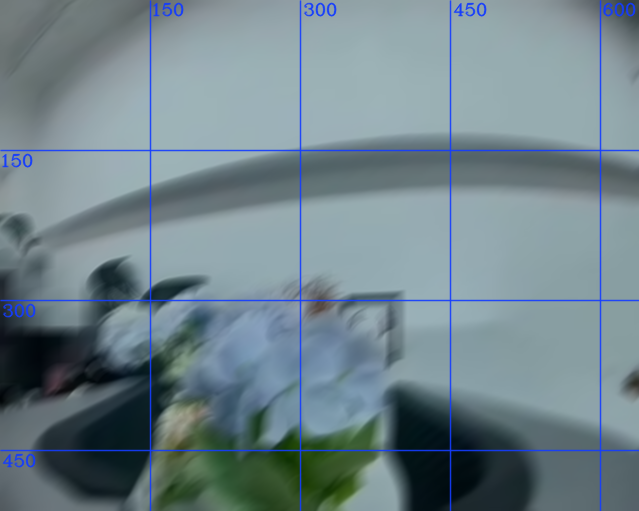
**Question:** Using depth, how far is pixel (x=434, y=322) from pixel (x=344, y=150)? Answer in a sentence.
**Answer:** As the crow flies, pixel (x=434, y=322) to pixel (x=344, y=150) is 0.761 meters.

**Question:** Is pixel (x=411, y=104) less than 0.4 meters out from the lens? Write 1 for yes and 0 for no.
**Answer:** 0

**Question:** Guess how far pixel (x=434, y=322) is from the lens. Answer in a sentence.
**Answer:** The camera sees pixel (x=434, y=322) at a depth of 0.917 meters.

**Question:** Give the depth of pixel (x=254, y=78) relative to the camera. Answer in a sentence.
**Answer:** From where the picture was taken, pixel (x=254, y=78) is about 0.873 meters away.

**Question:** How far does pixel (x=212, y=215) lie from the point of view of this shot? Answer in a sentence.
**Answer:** The range from the camera to pixel (x=212, y=215) is 1.026 meters.

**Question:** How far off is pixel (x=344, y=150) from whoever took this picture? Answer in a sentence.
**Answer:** The camera's distance to pixel (x=344, y=150) comes out to 0.879 meters.

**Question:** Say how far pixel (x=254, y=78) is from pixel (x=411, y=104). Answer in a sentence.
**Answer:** Going straight from pixel (x=254, y=78) to pixel (x=411, y=104) covers 0.654 meters.

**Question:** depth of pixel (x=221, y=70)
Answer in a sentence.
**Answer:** The range from the camera to pixel (x=221, y=70) is 0.889 meters.

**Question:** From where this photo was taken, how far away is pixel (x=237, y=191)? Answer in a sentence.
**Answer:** By my estimate, pixel (x=237, y=191) is 1.017 meters from the camera.

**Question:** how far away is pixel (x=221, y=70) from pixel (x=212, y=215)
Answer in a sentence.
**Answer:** The 3D distance between pixel (x=212, y=215) and pixel (x=221, y=70) comes to 0.708 meters.

